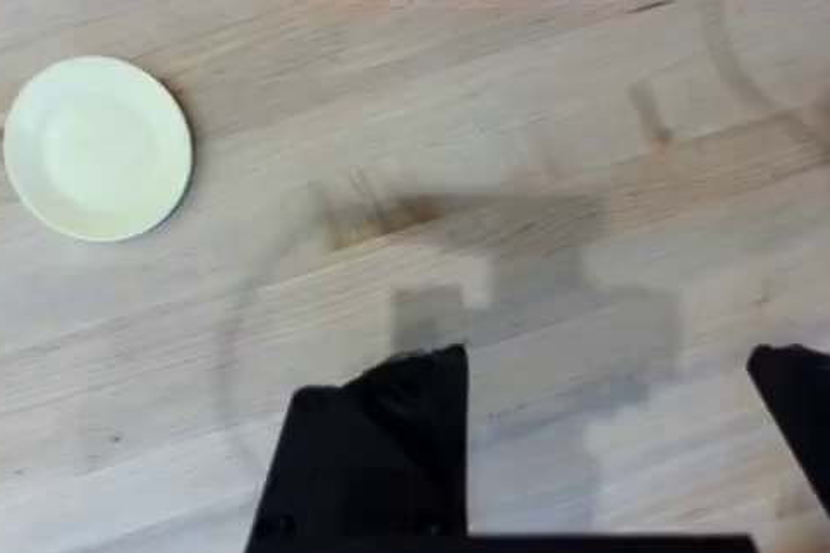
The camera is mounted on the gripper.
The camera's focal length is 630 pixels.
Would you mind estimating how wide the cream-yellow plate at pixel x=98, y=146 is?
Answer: 12.0 centimetres.
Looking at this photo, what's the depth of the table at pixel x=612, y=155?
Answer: 41.7 centimetres.
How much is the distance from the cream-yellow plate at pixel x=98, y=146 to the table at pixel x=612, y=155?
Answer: 33.3 centimetres.
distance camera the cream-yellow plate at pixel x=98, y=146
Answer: 40.0 centimetres.
